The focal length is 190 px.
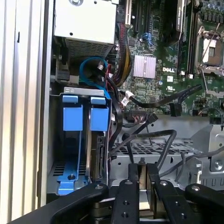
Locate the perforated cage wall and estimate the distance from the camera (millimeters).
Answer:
[173,150], 328 millimeters

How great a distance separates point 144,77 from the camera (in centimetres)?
35.8

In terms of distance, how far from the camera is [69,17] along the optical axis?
194 millimetres

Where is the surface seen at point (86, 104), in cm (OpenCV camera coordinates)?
(-3.0, -0.9, 22.1)

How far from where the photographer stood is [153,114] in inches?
13.60

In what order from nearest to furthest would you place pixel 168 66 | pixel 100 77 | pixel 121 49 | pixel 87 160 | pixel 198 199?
1. pixel 198 199
2. pixel 87 160
3. pixel 121 49
4. pixel 100 77
5. pixel 168 66

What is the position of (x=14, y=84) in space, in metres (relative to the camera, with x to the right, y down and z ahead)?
(-0.173, -0.049, 0.343)

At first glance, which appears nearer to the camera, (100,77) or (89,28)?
(89,28)

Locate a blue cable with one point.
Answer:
(81,71)

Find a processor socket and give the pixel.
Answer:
[211,46]

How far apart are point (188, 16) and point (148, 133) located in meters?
0.244

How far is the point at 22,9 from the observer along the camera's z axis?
1.111 feet

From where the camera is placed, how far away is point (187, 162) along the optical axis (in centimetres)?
27.4

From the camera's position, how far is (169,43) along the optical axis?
1.047 feet

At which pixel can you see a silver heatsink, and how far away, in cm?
(145, 65), 35.6 cm

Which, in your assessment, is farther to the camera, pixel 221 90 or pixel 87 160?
pixel 221 90

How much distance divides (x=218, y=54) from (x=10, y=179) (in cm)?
49.2

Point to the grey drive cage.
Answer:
(220, 154)

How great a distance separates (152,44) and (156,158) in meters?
0.219

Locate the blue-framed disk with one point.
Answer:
(99,120)

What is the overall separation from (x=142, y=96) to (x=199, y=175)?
181 mm

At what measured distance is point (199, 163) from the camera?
0.245 m

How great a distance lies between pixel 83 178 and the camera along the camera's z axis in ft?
0.787
